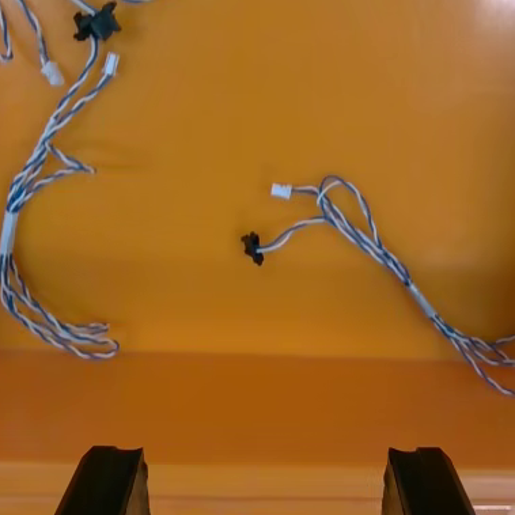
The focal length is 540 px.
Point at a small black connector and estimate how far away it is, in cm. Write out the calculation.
Position in the image: (102, 23)
Opposite edges: (77, 27), (115, 19)
Apparent size = √((115 - 77)² + (27 - 19)²) = 39 px
True size ≈ 1.4 cm
Distance from the camera = focal length × true size / apparent size = 540 × 1.4 / 39 = 19.4 cm
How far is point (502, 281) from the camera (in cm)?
25.1
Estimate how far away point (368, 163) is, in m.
0.230
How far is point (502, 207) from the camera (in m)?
0.239
